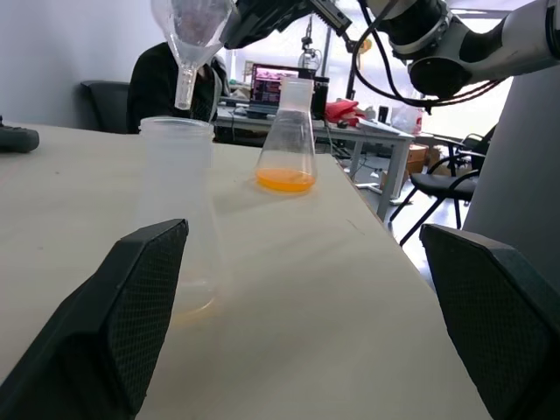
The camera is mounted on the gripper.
Measured in 3D, the distance from the spot at pixel <293, 391> to the spot at pixel <497, 74> is 38.8 cm.
Measured in 3D, the distance from the spot at pixel <59, 308> to the spot at pixel <267, 170> is 46.2 cm.
Measured in 3D, the distance from the spot at pixel <157, 275> to the spot at pixel <494, 345> is 7.3 cm.
Measured from the camera, the spot at pixel <293, 391> is 19.7 cm away.
From the look of it, the spot at pixel <59, 308> is 6.0 cm from the camera.
